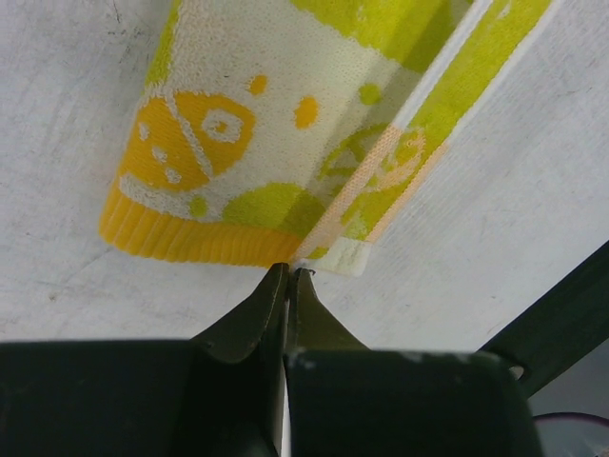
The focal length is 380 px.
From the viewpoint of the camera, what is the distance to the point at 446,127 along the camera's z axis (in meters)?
0.149

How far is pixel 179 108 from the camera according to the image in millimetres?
114

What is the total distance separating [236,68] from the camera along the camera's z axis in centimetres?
11.4

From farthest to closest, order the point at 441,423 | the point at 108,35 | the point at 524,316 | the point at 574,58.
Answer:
the point at 524,316 → the point at 574,58 → the point at 108,35 → the point at 441,423

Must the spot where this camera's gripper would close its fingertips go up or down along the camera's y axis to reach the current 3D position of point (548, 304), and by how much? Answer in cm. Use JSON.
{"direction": "down", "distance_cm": 3.5}

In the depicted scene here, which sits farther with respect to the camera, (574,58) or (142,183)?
(574,58)

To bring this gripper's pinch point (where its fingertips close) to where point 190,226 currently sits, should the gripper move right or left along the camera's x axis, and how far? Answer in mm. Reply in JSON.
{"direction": "left", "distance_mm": 35}

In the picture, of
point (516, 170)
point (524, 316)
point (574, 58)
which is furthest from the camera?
point (524, 316)

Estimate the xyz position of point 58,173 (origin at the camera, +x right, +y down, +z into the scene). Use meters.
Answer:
(-0.083, -0.020, 0.126)

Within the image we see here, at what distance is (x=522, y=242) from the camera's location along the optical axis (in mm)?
219

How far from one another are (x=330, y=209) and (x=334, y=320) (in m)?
0.061

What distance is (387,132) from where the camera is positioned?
0.453ft

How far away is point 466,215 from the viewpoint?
0.634 ft

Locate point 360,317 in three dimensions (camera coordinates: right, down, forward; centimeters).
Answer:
(3.3, 4.9, 21.7)

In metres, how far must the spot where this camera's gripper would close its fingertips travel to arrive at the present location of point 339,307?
0.067

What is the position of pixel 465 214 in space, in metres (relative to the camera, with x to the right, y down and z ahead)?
(0.084, -0.009, 0.193)

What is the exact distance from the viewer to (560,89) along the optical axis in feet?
0.540

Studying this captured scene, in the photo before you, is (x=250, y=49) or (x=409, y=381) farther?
(x=250, y=49)

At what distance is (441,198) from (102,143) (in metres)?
0.147

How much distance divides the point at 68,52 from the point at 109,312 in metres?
0.106

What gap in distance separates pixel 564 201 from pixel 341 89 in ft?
0.524

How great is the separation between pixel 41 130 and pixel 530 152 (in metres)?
0.204

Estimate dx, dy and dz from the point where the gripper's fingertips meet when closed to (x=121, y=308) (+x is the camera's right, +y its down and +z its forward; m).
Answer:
(-0.076, 0.017, 0.017)

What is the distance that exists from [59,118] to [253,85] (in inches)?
2.45

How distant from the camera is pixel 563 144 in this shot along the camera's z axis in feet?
0.603

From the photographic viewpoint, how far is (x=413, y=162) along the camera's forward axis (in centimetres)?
15.2

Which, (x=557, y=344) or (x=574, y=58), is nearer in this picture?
(x=574, y=58)
